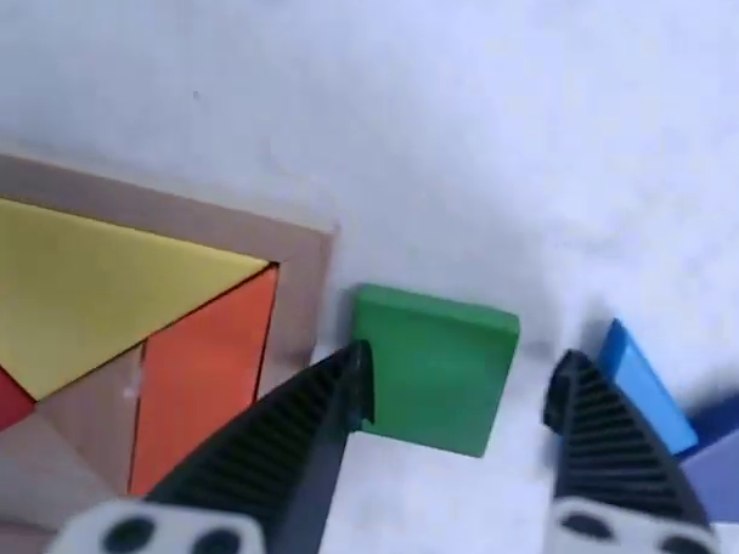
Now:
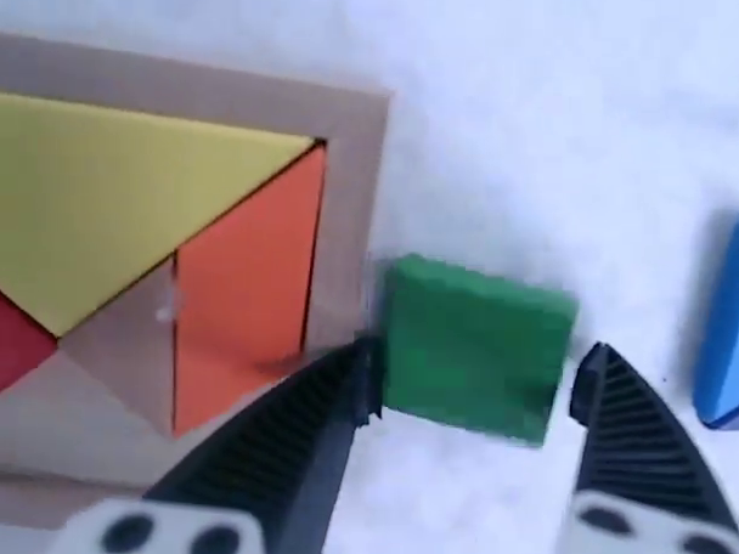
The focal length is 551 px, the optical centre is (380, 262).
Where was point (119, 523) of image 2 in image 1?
on the gripper
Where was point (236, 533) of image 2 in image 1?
on the gripper
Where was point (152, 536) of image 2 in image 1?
on the gripper
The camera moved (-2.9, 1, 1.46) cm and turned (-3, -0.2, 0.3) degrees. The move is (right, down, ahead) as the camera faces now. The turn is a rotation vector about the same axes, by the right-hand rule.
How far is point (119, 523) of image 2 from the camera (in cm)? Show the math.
Match in image 1: it moves with the camera, so can't triangulate
Depth by eye ≈ 7.2 cm
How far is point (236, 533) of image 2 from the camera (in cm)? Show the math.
Match in image 1: it moves with the camera, so can't triangulate
Depth by eye ≈ 7.2 cm
